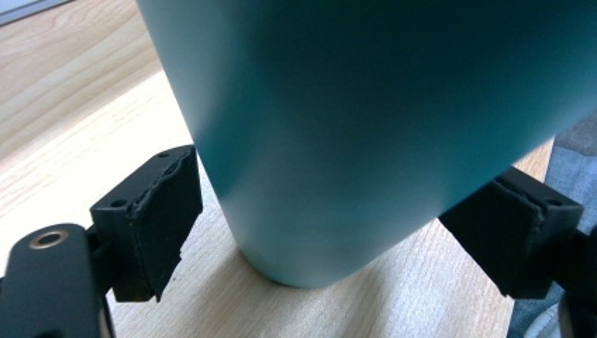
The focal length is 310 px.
Pixel column 30, row 21 has a depth from the camera of 18.5 centimeters.
Pixel column 280, row 320 is at a depth of 10.7 centimeters.
The camera depth at pixel column 128, row 237 is 6.6 centimeters.
Pixel column 237, row 323 lies at a distance from pixel column 345, row 292 of about 4.0 centimeters.
